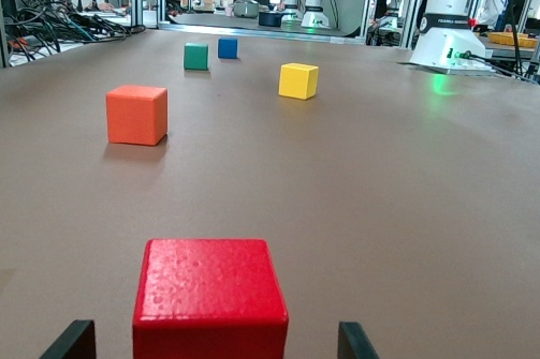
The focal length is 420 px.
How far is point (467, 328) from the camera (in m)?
0.198
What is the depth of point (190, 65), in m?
0.888
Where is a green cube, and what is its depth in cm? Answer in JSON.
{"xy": [195, 51], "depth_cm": 87.6}
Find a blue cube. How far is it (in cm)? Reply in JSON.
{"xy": [227, 50], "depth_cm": 110.2}
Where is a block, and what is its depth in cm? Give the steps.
Pixel: (210, 314)
Edge pixels: (132, 332), (286, 332)
Size in pixels = 286 - 132 = 154 px
Actual size: about 4.8 cm
Distance from the camera = focal length * actual size / size in pixels = 420 * 4.8 / 154 = 13.1 cm
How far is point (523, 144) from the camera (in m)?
0.521
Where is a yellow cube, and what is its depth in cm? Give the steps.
Pixel: (298, 77)
Edge pixels: (280, 78), (316, 83)
Size in pixels = sqrt((316 - 280)^2 + (83 - 78)^2) = 36 px
Actual size: about 5.8 cm
Distance from the camera = focal length * actual size / size in pixels = 420 * 5.8 / 36 = 67.7 cm
